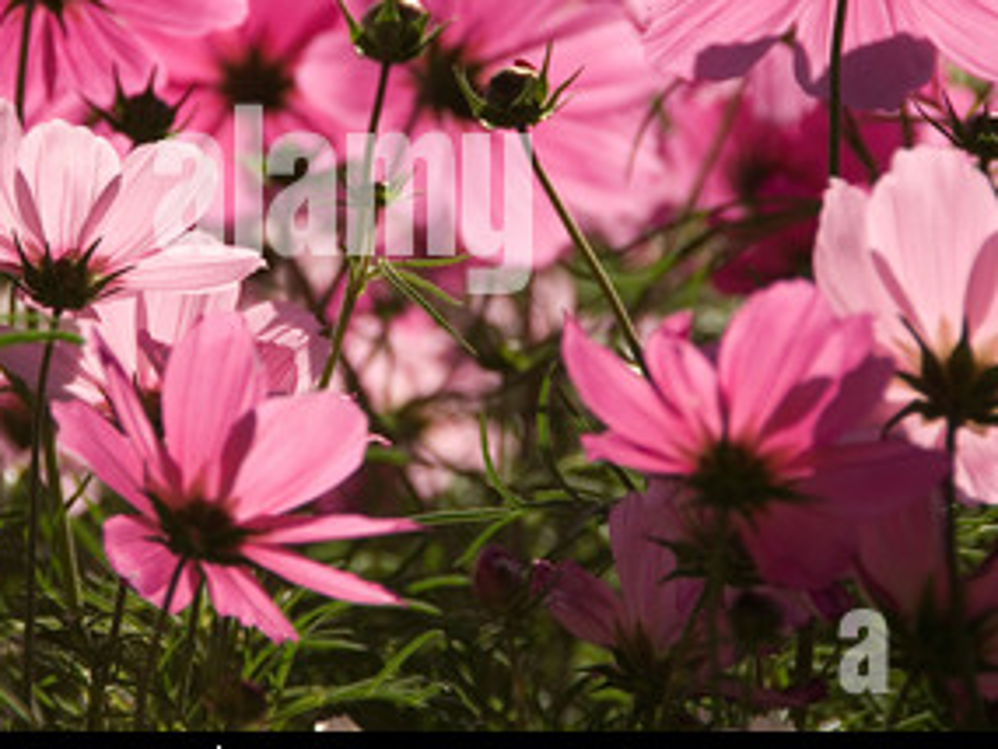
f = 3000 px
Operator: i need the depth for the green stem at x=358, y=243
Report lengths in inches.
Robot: I'd estimate 21.9 in.
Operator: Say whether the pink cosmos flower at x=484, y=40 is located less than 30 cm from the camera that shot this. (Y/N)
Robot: N
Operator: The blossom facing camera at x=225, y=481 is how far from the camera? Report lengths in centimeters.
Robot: It's about 48.8 cm away.
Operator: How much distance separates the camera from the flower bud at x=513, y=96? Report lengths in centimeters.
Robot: I'd estimate 52.6 cm.
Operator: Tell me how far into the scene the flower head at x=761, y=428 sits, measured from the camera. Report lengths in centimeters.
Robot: It's 47.3 cm away.
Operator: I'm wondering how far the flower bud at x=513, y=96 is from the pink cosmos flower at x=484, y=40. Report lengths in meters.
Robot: Roughly 0.162 m in a straight line.
